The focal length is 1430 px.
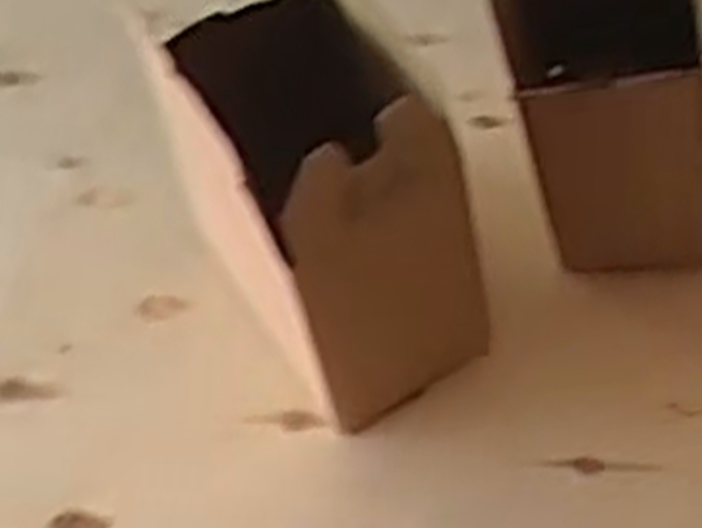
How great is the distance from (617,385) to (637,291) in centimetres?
6.7

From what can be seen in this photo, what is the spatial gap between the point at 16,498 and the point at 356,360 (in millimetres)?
200

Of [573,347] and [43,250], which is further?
[43,250]

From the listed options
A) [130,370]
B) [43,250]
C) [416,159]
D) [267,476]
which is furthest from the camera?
[43,250]

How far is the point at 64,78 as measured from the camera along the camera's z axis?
107.0cm

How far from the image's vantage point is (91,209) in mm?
971

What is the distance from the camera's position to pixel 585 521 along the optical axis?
0.717 m

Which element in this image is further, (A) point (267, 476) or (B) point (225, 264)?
(B) point (225, 264)

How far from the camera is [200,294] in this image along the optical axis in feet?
2.918

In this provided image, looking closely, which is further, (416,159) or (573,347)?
(573,347)

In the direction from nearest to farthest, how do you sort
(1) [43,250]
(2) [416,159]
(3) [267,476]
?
(2) [416,159], (3) [267,476], (1) [43,250]

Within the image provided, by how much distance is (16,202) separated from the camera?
984mm

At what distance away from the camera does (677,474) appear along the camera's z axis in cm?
72.5

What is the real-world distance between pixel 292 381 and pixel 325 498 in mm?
85

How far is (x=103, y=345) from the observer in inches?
34.47

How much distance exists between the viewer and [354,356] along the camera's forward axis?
0.753m

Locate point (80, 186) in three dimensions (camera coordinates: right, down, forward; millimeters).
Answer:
(-177, -50, 986)

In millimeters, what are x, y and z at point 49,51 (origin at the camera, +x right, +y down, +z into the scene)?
(-221, -156, 1119)

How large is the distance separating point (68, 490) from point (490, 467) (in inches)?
8.94

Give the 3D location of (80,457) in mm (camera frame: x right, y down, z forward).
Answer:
(-147, 106, 799)

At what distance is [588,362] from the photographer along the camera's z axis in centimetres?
77.9

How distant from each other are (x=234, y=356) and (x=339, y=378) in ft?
0.337

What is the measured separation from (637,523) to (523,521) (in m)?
0.059
